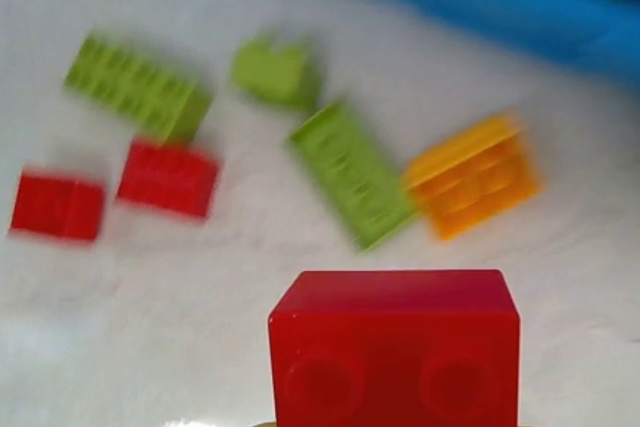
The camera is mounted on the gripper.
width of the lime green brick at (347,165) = 3 cm
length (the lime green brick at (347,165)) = 6 cm
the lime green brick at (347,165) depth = 25 cm
